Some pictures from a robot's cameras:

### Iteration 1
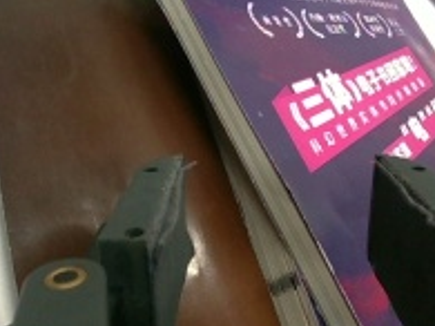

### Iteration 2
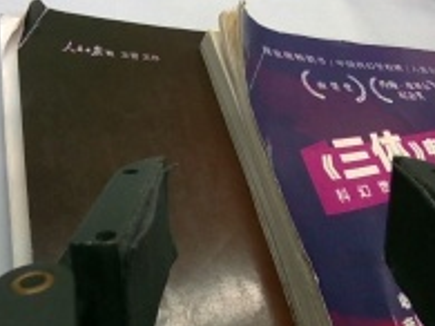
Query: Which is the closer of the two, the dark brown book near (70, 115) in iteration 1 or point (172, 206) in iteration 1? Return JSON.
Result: {"value": "point (172, 206) in iteration 1"}
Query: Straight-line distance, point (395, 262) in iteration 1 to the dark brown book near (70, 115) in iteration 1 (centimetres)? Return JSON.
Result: {"value_cm": 8.2}
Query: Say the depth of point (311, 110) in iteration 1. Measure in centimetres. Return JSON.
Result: {"value_cm": 15.3}
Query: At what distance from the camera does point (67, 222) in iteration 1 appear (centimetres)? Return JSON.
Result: {"value_cm": 10.6}
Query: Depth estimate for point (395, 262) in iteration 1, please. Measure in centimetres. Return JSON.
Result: {"value_cm": 9.0}
